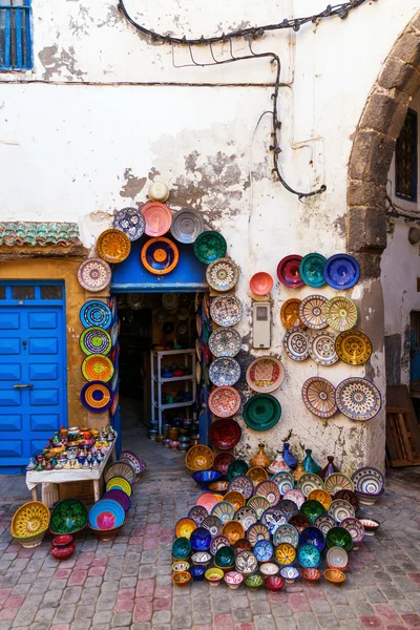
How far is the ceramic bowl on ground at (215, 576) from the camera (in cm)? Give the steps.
Edges: (204, 576), (223, 576)
Actual span ~ 15.1 cm
Span in the image = 223 - 204 = 19 px
Focal length ~ 470 px
Distance from the camera = focal length * actual span / span in the image = 470 * 15.1 / 19 = 373.5 cm
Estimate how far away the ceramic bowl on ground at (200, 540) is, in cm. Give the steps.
Edges: (200, 526), (200, 551)
Actual span ~ 21.4 cm
Span in the image = 551 - 526 = 25 px
Distance from the camera = focal length * actual span / span in the image = 470 * 21.4 / 25 = 402.3 cm
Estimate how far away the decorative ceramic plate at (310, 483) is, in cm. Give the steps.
Edges: (297, 488), (320, 477)
Actual span ~ 26.2 cm
Span in the image = sqrt((320 - 297)**2 + (488 - 477)**2) = 25 px
Distance from the camera = focal length * actual span / span in the image = 470 * 26.2 / 25 = 492.6 cm
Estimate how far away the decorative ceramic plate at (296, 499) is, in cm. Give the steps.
Edges: (286, 491), (303, 503)
Actual span ~ 20.9 cm
Span in the image = sqrt((303 - 286)**2 + (503 - 491)**2) = 21 px
Distance from the camera = focal length * actual span / span in the image = 470 * 20.9 / 21 = 467.8 cm
